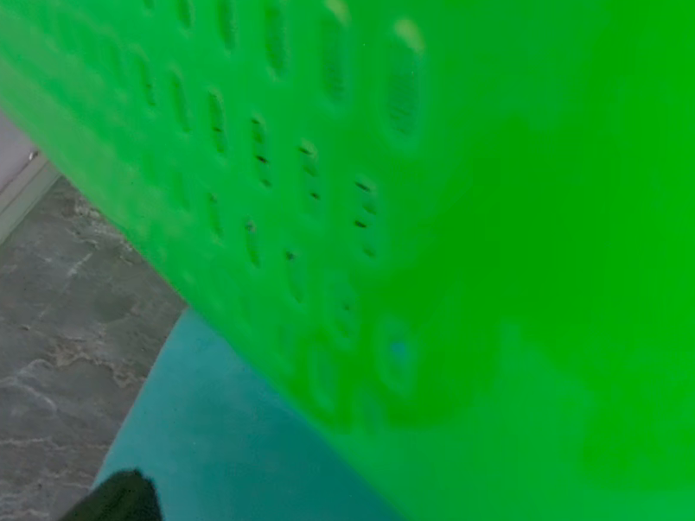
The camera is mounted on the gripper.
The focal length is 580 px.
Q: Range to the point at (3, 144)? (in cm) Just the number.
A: 29.4
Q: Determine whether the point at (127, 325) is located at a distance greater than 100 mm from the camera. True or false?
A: true
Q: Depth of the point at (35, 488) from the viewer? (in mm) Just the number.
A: 206
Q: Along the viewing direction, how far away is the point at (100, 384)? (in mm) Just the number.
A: 224
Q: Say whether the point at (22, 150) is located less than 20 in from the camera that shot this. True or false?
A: true
